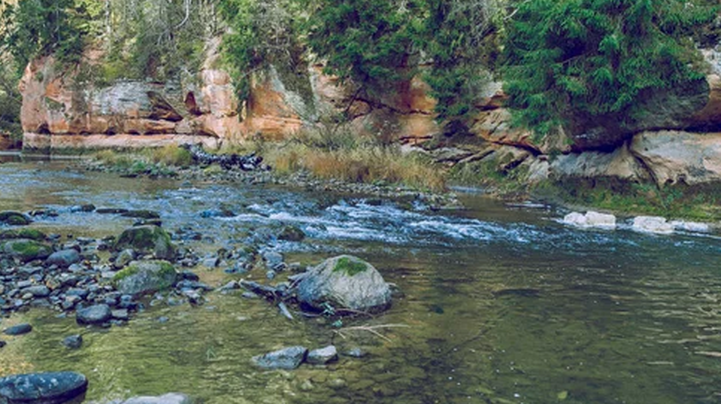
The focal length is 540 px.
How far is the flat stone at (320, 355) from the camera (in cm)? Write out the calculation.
Edge pixels: (305, 360), (338, 352)
Real size ≈ 25.9 cm
Size in the image = sqrt((338 - 305)^2 + (360 - 352)^2) = 34 px
Distance from the camera = focal length * real size / size in the image = 540 * 25.9 / 34 = 411.4 cm
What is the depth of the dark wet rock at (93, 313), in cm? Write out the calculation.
Edge pixels: (75, 314), (111, 314)
Real size ≈ 32.4 cm
Size in the image = 111 - 75 = 36 px
Distance from the camera = focal length * real size / size in the image = 540 * 32.4 / 36 = 486.0 cm
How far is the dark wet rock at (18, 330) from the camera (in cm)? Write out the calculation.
Edge pixels: (3, 331), (32, 327)
Real size ≈ 25.1 cm
Size in the image = sqrt((32 - 3)^2 + (331 - 327)^2) = 29 px
Distance from the camera = focal length * real size / size in the image = 540 * 25.1 / 29 = 467.4 cm
